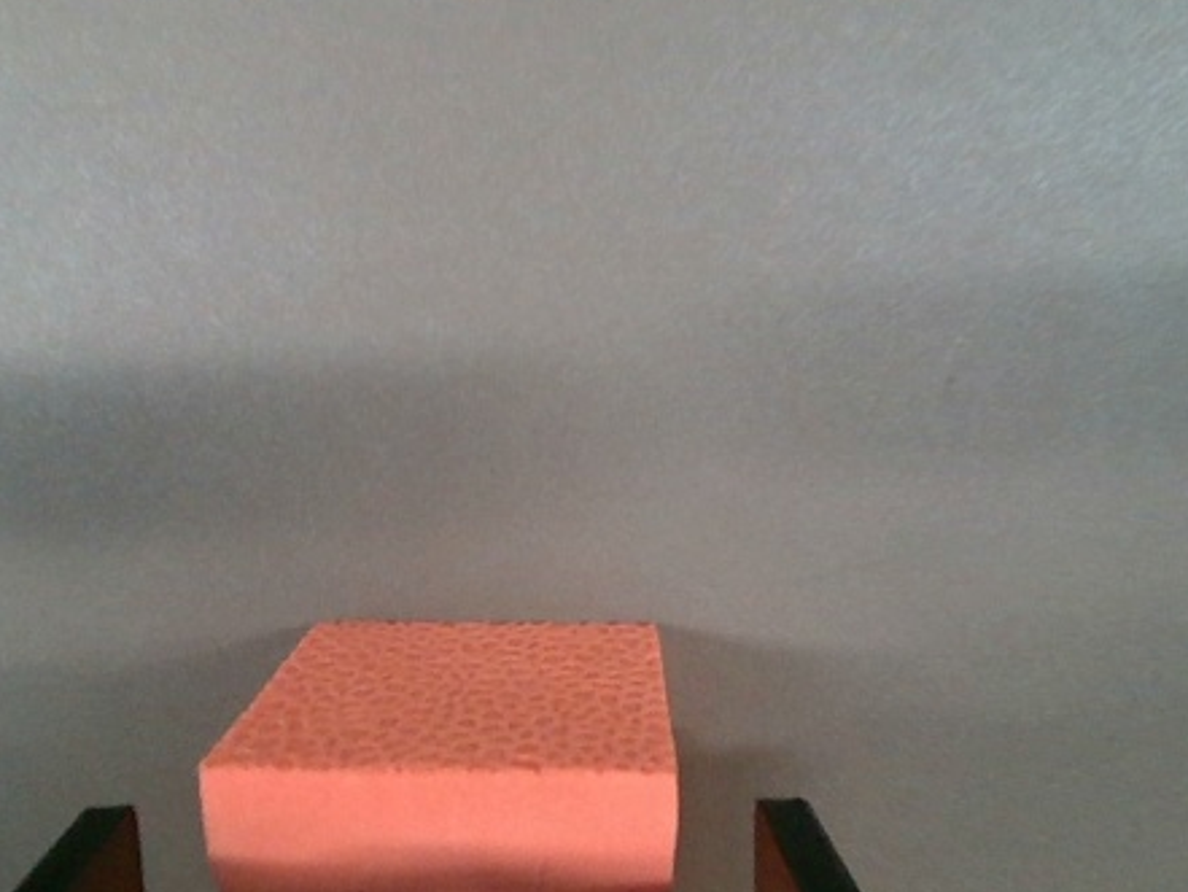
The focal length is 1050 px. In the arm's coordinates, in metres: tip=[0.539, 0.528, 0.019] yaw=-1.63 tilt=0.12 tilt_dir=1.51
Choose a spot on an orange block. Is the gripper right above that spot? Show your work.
Orange block: at (443, 866)
Going straight down, the gripper lands at: (450, 817)
Offset right in the image ≈ 0.004 m
Offset up in the image ≈ 0.010 m, ignoring height (the point only appears below the landing spot because of the viewpoint)
Image right, in the arm's axes = (cos(yaw), sin(yaw)) = (cos(-1.63), sin(-1.63)) = (-0.059, -0.998)
Image up, in the arm's axes = (-sin(yaw), cos(yaw)) = (0.998, -0.059)
Move = offset right × image right + offset up × image up = 0.004 × (-0.059, -0.998) + 0.010 × (0.998, -0.059) = (0.010, -0.005) m
Target = tip + move = (0.539, 0.528) + (0.010, -0.005) = (0.549, 0.523) m
Distance to move = √(0.010² + (-0.005)²) = 0.011 m
Lined up (within 0.02 m)? 0.011 < 0.02, so yes
